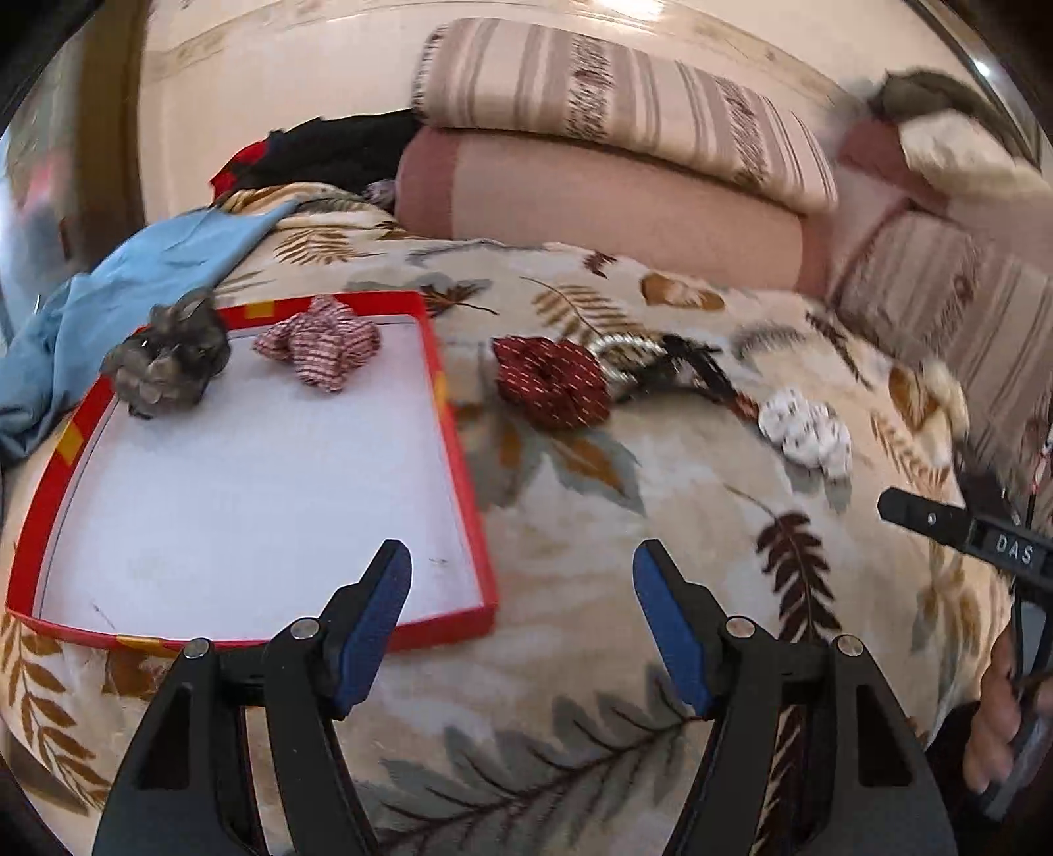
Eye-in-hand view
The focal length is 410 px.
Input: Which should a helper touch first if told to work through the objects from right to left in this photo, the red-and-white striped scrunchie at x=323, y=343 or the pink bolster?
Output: The pink bolster.
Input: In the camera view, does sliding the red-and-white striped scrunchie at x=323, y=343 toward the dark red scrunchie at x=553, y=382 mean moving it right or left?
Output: Right.
